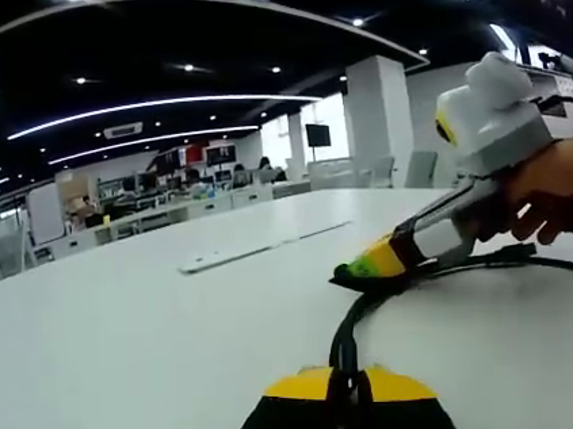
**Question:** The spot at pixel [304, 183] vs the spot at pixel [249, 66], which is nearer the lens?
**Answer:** the spot at pixel [304, 183]

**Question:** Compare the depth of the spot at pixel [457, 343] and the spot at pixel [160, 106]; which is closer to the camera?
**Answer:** the spot at pixel [457, 343]

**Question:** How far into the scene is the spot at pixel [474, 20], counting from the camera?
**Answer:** 2.60 m

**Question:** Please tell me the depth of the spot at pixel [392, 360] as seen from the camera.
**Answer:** 0.13 m

